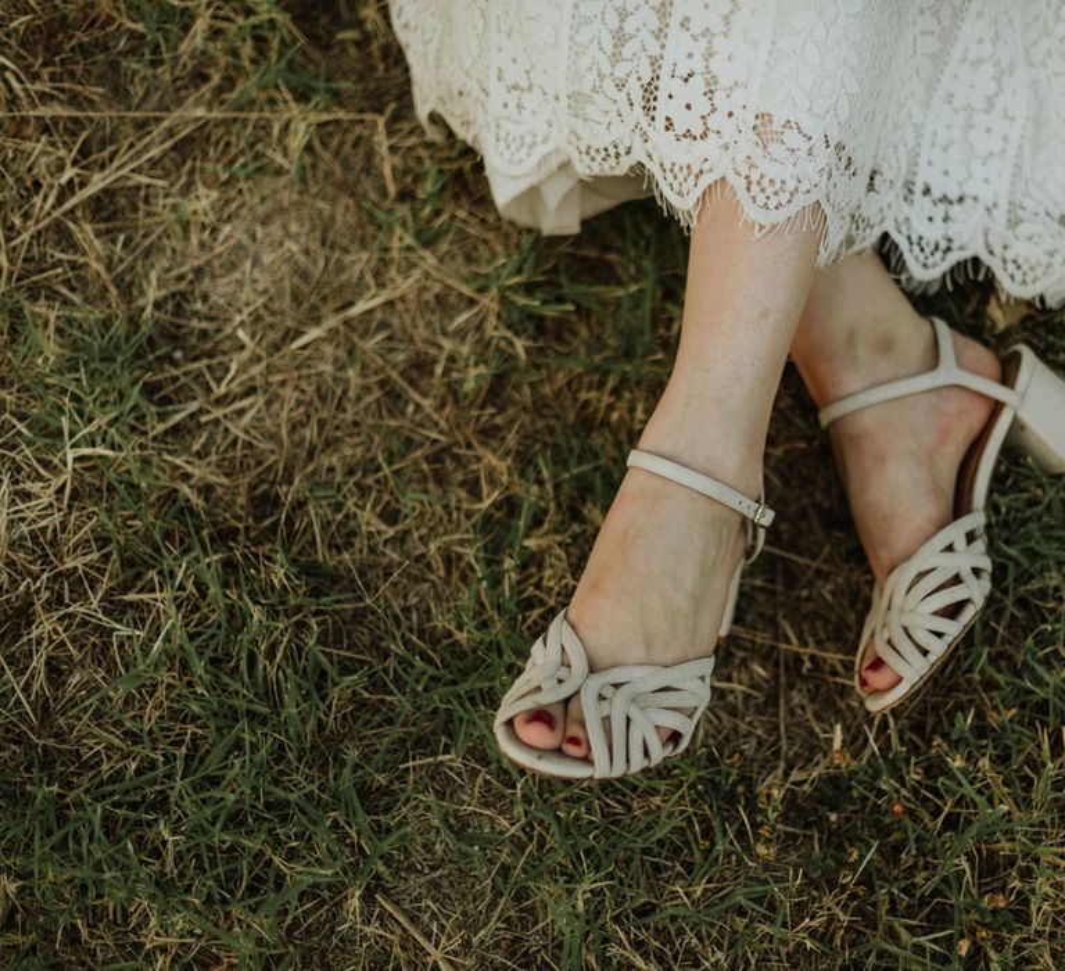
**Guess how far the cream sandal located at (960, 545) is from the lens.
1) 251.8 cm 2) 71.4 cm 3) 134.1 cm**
2

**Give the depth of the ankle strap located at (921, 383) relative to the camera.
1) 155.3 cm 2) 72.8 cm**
2

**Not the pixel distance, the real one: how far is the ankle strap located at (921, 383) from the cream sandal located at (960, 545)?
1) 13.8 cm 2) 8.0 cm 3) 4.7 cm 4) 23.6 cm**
2

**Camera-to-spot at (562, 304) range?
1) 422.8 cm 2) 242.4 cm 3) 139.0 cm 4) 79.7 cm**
4

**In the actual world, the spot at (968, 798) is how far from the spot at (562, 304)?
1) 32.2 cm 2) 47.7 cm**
1

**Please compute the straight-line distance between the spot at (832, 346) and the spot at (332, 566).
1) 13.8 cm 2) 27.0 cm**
2

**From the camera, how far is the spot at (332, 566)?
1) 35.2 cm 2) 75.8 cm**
2

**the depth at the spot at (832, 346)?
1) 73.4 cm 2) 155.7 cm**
1

